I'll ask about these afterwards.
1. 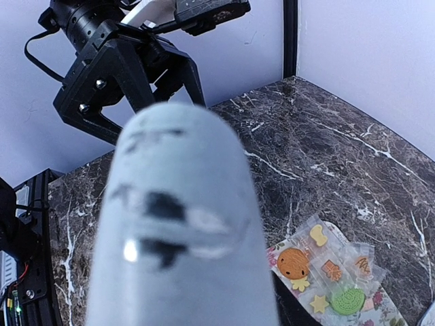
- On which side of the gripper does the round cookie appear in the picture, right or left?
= right
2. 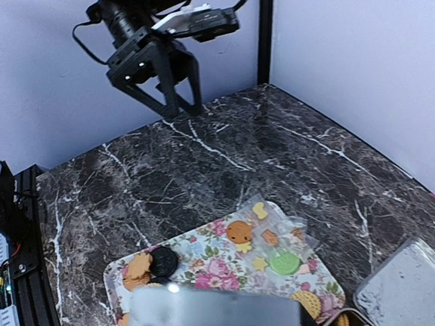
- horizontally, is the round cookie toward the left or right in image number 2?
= right
